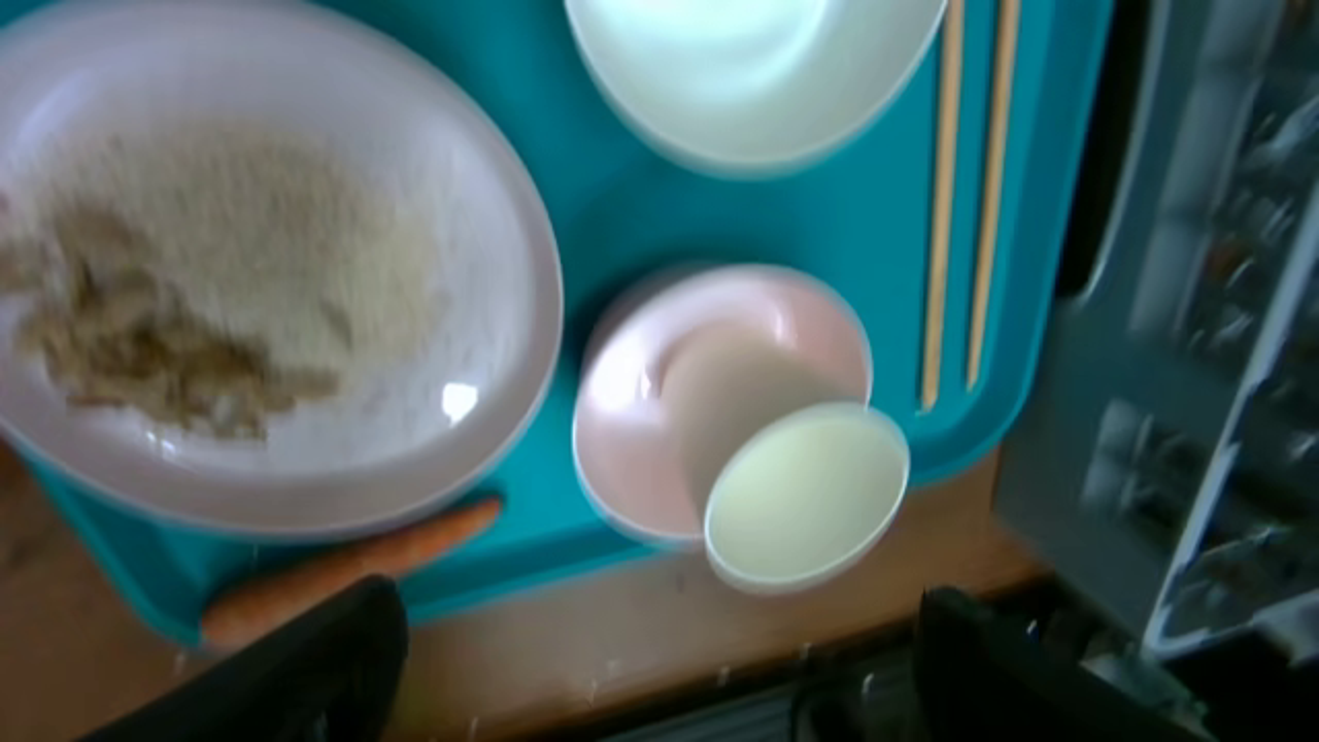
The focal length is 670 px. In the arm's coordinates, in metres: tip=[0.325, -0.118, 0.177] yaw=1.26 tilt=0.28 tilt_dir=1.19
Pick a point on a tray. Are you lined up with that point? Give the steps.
Tray: pixel (835, 219)
Where the gripper would land: (533, 260)
Error right in the picture ≈ 0.126 m
Error up in the picture ≈ 0.004 m
Picture right, in the arm's axes = (cos(yaw), sin(yaw)) = (cos(1.26), sin(1.26)) = (0.306, 0.952)
Picture up, in the arm's axes = (-sin(yaw), cos(yaw)) = (-0.952, 0.306)
Move = error right × picture right + error up × picture up = 0.126 × (0.306, 0.952) + 0.004 × (-0.952, 0.306) = (0.035, 0.121) m
Target = tip + move = (0.325, -0.118) + (0.035, 0.121) = (0.360, 0.003) m
Distance to move = √(0.035² + 0.121²) = 0.126 m
Lined up (within 0.02 m)? 0.126 ≥ 0.02, so no
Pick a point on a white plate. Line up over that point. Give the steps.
White plate: pixel (112, 64)
Where the gripper would land: (533, 260)
Error right in the picture ≈ -0.112 m
Error up in the picture ≈ 0.063 m
Picture right, in the arm's axes = (cos(yaw), sin(yaw)) = (cos(1.26), sin(1.26)) = (0.306, 0.952)
Picture up, in the arm's axes = (-sin(yaw), cos(yaw)) = (-0.952, 0.306)
Move = error right × picture right + error up × picture up = -0.112 × (0.306, 0.952) + 0.063 × (-0.952, 0.306) = (-0.094, -0.087) m
Target = tip + move = (0.325, -0.118) + (-0.094, -0.087) = (0.231, -0.205) m
Distance to move = √((-0.094)² + (-0.087)²) = 0.128 m
Lined up before the move (within 0.02 m)? 0.128 ≥ 0.02, so no
